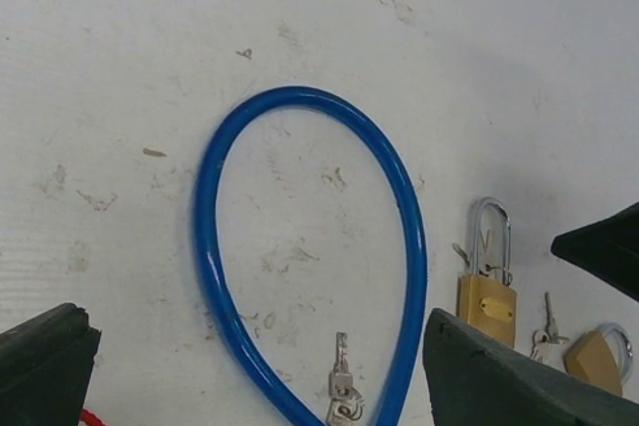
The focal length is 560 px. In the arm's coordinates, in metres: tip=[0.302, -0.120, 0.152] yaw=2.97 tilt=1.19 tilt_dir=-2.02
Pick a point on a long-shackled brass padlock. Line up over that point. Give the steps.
Long-shackled brass padlock: at (487, 296)
Where the gripper would land: (92, 343)
Gap right in the picture ≈ 0.281 m
Gap up in the picture ≈ 0.045 m
Picture right, in the arm's axes = (cos(yaw), sin(yaw)) = (cos(2.97), sin(2.97)) = (-0.985, 0.171)
Picture up, in the arm's axes = (-sin(yaw), cos(yaw)) = (-0.171, -0.985)
Move = gap right × picture right + gap up × picture up = 0.281 × (-0.985, 0.171) + 0.045 × (-0.171, -0.985) = (-0.284, 0.004) m
New position = tip + move = (0.302, -0.120) + (-0.284, 0.004) = (0.018, -0.116) m
Length of the move = √((-0.284)² + 0.004²) = 0.284 m
Lined up before the move (within 0.02 m)? 0.284 ≥ 0.02, so no
